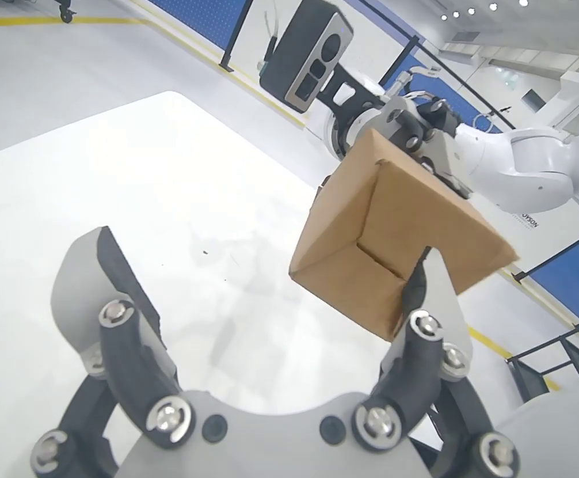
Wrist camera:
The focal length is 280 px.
**Which of these is closer to the viewer: the carton near x=403, y=226 or point x=148, y=207?**
the carton near x=403, y=226

**Depth to point x=114, y=229, please.**
301 millimeters

**Hey, which is nearer the camera, point x=262, y=184 or point x=373, y=304?**
point x=373, y=304

**Along the viewing direction, how far away is point x=562, y=310?**
3316 millimeters

